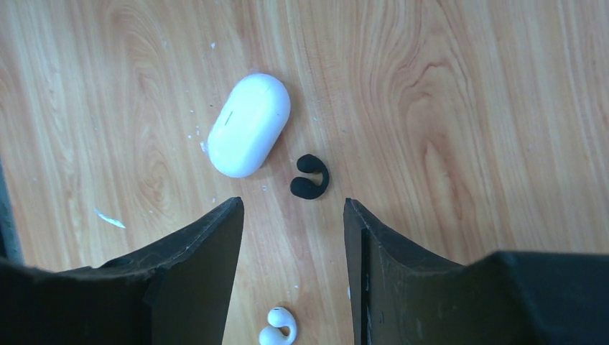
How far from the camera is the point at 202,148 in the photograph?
219 millimetres

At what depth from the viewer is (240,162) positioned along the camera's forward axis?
0.186m

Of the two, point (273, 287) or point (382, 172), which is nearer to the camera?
point (382, 172)

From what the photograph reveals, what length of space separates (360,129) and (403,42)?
55mm

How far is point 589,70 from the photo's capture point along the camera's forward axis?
0.502ft

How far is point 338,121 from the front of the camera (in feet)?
0.625

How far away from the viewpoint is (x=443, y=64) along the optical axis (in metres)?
0.172

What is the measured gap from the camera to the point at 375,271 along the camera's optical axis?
0.246 feet

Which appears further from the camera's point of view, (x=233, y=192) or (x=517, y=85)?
(x=233, y=192)

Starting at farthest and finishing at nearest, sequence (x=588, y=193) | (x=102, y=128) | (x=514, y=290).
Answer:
1. (x=102, y=128)
2. (x=588, y=193)
3. (x=514, y=290)

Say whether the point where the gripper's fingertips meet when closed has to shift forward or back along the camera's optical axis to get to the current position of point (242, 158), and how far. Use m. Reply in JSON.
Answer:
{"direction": "forward", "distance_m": 0.036}

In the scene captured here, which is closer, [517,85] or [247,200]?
[517,85]

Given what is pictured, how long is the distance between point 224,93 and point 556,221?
210 millimetres

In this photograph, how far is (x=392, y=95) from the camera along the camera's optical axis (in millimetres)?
180

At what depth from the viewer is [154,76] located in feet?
0.743

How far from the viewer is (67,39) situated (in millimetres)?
248

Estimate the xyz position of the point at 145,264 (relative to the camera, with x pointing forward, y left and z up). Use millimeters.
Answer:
(74, 38, -23)

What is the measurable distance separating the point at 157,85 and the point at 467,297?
0.787 ft

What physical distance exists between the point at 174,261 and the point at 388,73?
0.154 metres

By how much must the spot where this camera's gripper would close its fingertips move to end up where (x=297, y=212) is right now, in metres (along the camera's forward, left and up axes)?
(0.053, -0.004, -0.009)

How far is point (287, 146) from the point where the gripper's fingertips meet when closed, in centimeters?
6.2

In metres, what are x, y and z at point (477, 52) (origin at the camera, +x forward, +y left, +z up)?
(0.166, -0.096, 0.065)

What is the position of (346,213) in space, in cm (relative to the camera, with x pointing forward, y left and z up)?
(13.2, -1.9, -1.8)

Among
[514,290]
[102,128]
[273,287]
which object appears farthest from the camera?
[102,128]

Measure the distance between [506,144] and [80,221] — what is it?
316 millimetres

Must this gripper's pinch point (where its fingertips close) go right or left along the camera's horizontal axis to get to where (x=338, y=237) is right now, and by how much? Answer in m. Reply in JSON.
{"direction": "right", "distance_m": 0.030}

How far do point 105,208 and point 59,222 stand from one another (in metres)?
0.055
